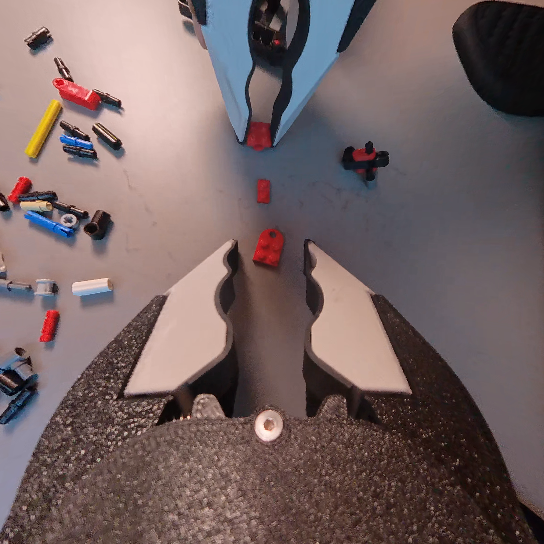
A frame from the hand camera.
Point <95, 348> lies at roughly 13 cm from the camera.
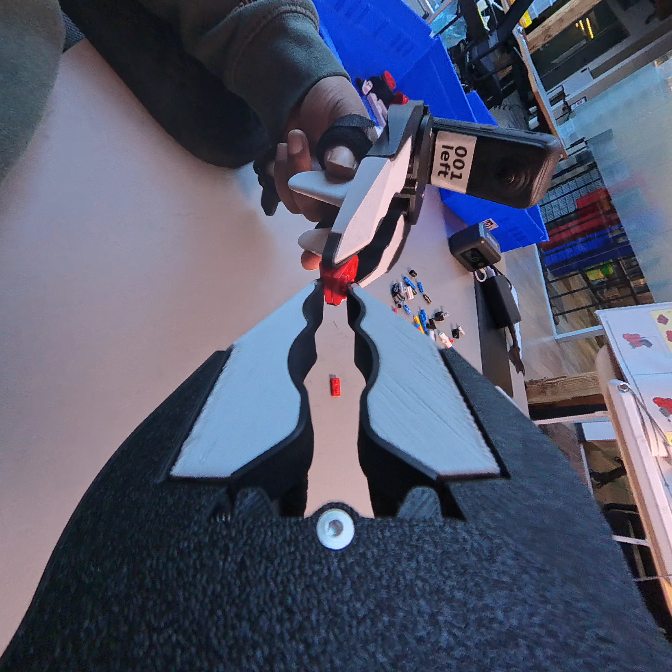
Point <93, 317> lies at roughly 19 cm from the camera.
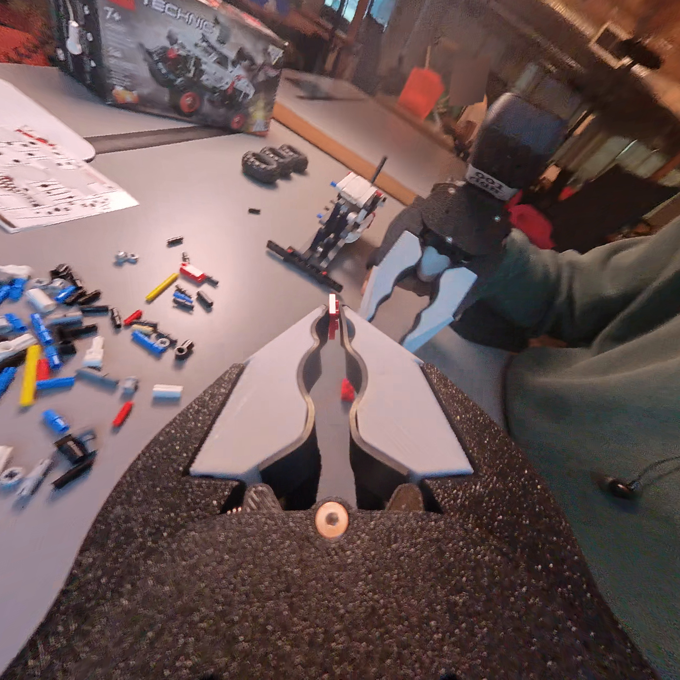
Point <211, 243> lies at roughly 30 cm from the camera.
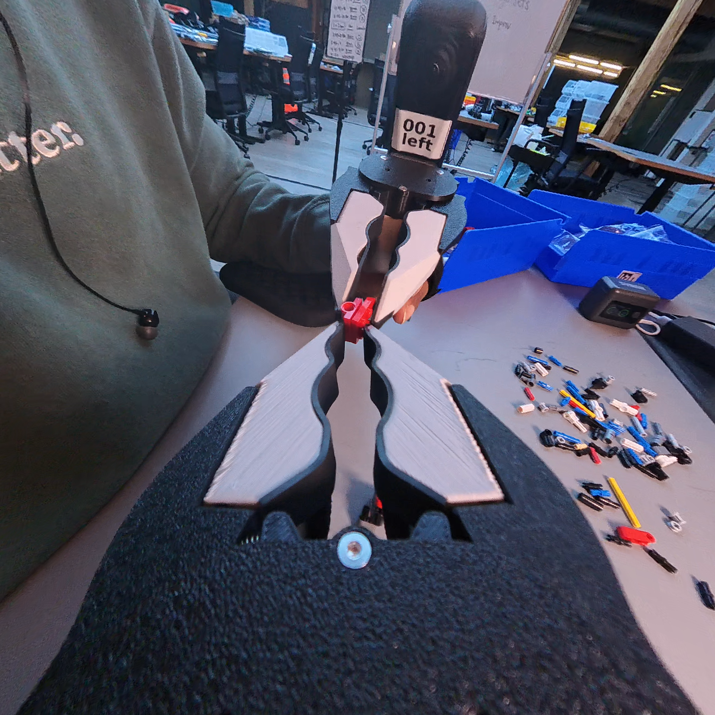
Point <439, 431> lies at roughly 8 cm from the camera.
